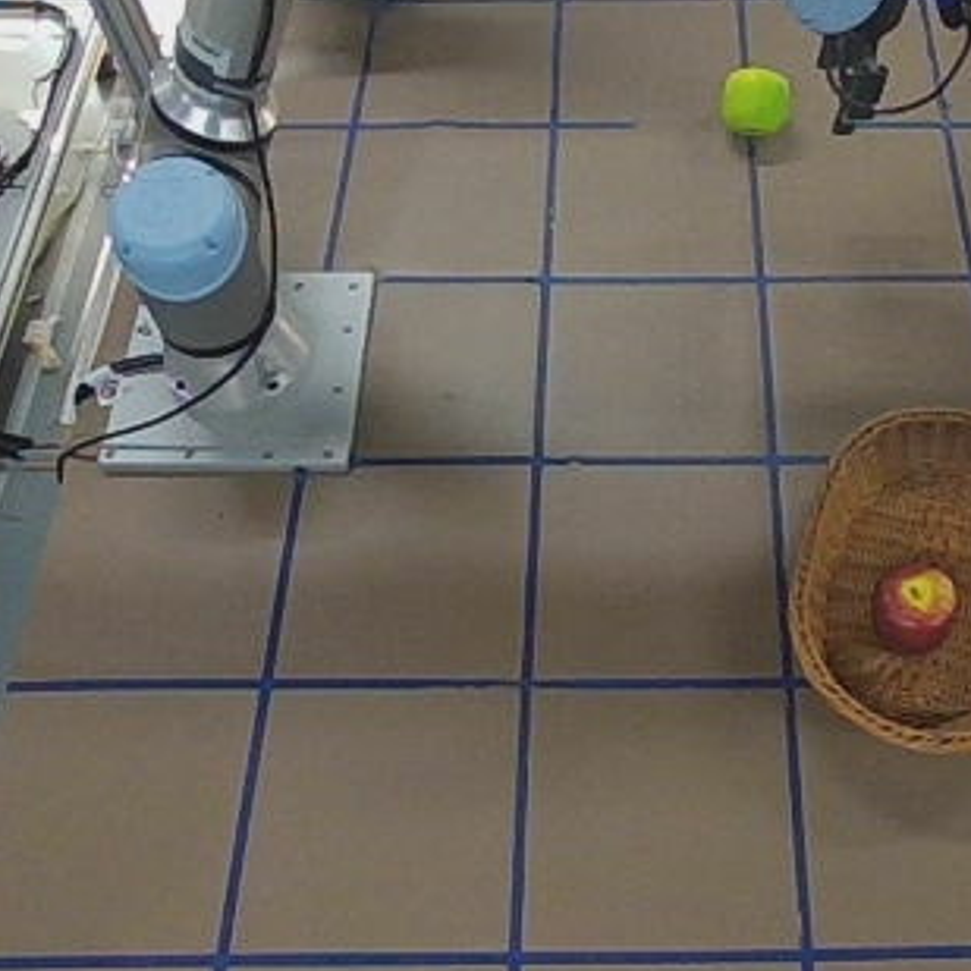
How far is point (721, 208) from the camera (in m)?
1.36
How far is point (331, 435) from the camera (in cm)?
118.5
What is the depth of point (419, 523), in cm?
115.0
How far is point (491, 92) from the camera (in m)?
1.45
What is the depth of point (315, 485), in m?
1.17
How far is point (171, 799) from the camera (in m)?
1.01
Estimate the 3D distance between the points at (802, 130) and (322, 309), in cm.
61.6
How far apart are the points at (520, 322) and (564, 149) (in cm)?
27.0
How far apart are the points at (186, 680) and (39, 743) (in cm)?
13.5
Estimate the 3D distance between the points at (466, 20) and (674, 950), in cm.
118.2
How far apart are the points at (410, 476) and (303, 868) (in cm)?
39.6
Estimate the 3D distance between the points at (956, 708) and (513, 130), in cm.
87.1
